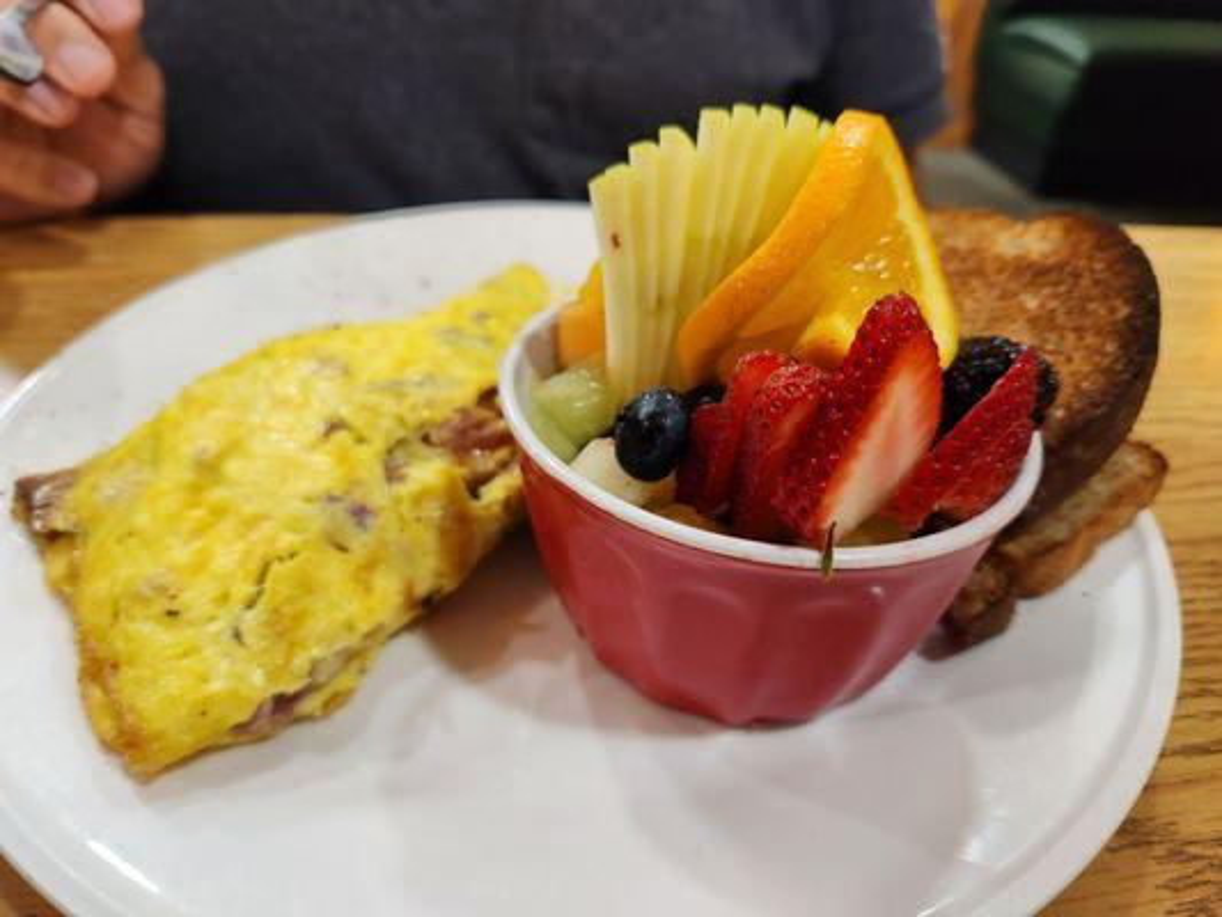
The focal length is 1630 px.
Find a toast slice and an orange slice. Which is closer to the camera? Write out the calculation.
Toast slice: pixel (1062, 322), depth ≈ 39.0 cm
Orange slice: pixel (826, 262), depth ≈ 31.8 cm
Compare the depths: 31.8 < 39.0
Closer: orange slice
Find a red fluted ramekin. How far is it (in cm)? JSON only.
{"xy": [730, 585], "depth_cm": 30.7}
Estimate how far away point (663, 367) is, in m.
0.332
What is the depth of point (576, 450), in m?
0.332
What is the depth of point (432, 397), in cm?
36.5
